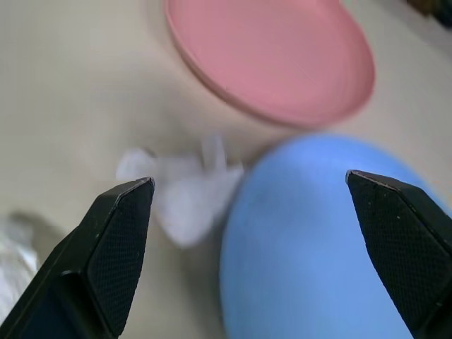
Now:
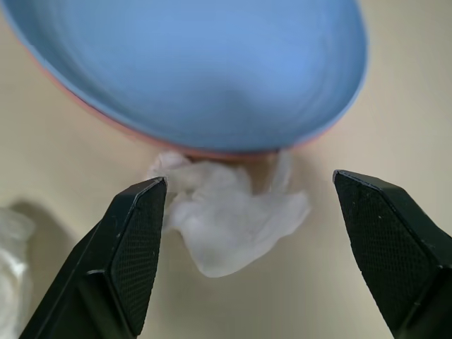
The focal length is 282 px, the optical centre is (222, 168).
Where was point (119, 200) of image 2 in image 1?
on the gripper
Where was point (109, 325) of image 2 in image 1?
on the gripper
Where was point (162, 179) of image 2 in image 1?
on the gripper
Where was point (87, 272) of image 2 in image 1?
on the gripper
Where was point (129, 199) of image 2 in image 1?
on the gripper
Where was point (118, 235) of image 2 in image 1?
on the gripper
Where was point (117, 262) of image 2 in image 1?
on the gripper
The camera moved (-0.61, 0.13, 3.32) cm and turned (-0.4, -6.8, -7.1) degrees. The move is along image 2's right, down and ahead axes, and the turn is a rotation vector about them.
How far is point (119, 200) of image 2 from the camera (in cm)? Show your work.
In image 1: it moves with the camera, so can't triangulate
Estimated depth ≈ 7.3 cm
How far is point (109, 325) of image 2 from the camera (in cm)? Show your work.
In image 1: it moves with the camera, so can't triangulate
Estimated depth ≈ 6.1 cm
